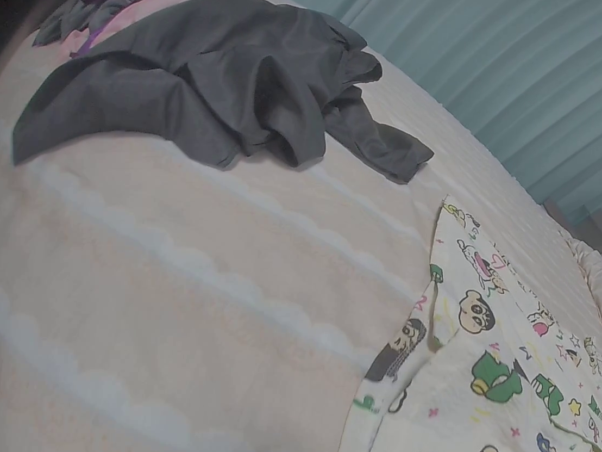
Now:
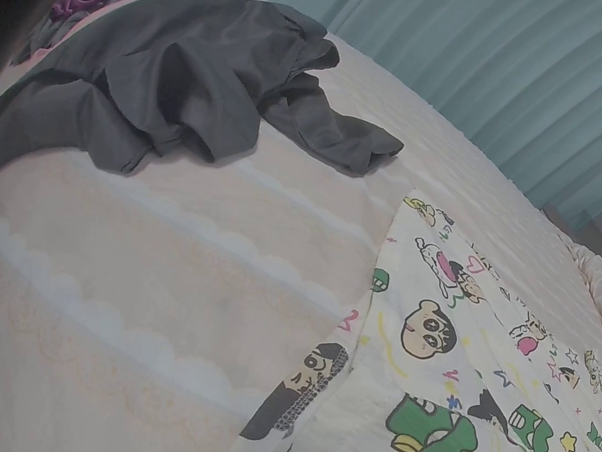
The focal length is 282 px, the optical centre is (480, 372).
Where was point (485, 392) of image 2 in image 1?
[515, 361]
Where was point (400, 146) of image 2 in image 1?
[431, 154]
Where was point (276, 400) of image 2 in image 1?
[384, 356]
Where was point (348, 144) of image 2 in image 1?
[397, 155]
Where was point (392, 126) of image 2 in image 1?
[416, 131]
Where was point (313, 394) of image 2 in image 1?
[407, 353]
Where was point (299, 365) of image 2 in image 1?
[398, 332]
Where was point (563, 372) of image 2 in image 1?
[568, 353]
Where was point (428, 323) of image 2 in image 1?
[474, 308]
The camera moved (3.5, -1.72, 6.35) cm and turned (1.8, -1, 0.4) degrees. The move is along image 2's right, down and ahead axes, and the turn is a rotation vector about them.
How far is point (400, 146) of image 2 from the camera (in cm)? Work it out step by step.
Same point in image 1: (431, 154)
Lens distortion: too large to triangulate
Depth by eye ≈ 28.7 cm
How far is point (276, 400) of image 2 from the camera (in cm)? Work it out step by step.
Same point in image 1: (384, 356)
Lens distortion: too large to triangulate
Depth by eye ≈ 10.9 cm
